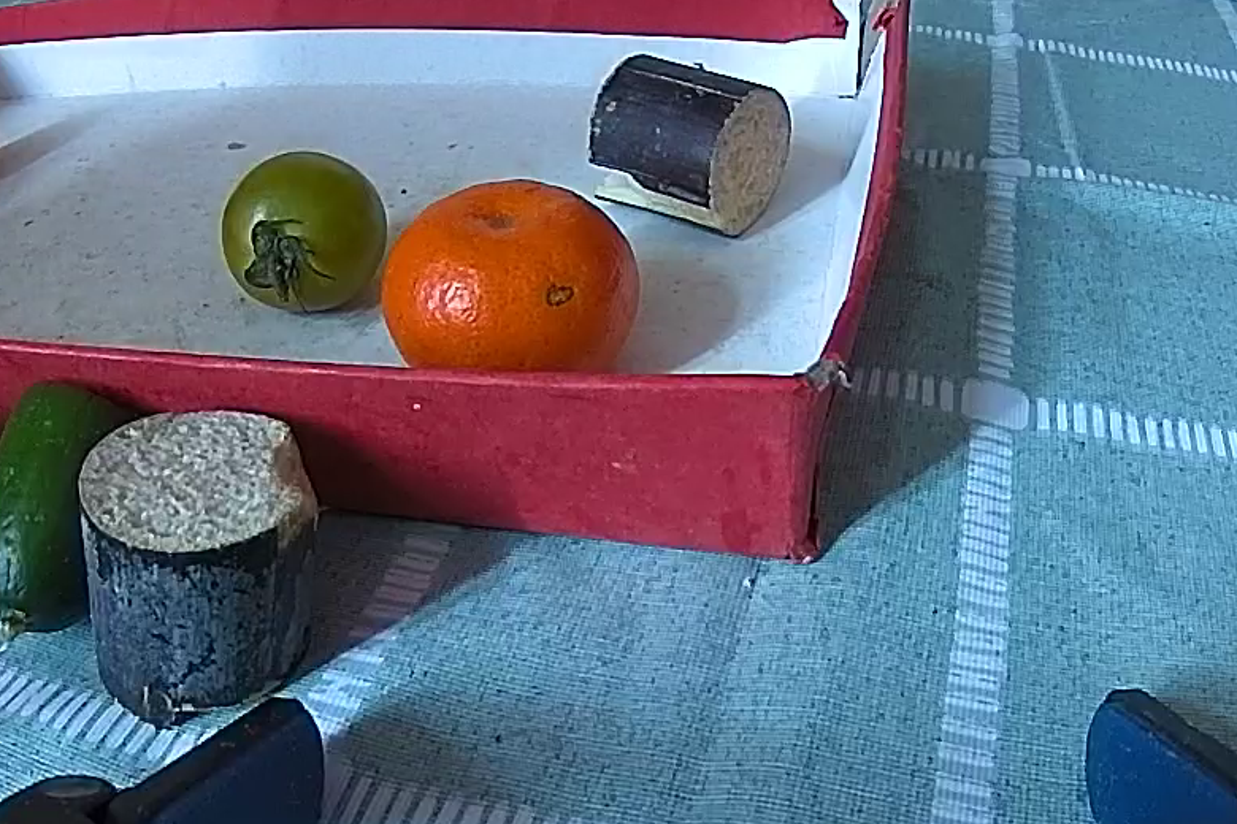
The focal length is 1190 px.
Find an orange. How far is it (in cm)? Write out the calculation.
Position in the image: (520, 278)
Opposite edges: (384, 275), (638, 275)
Size in pixels = 638 - 384 = 254 px
Real size ≈ 4.5 cm
Depth = focal length × real size / size in pixels = 1190 × 4.5 / 254 = 21.1 cm
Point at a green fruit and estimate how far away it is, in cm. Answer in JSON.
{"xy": [300, 219], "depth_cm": 22.5}
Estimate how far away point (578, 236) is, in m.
0.204
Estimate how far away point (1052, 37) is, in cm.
38.4
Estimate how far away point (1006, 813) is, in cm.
14.8
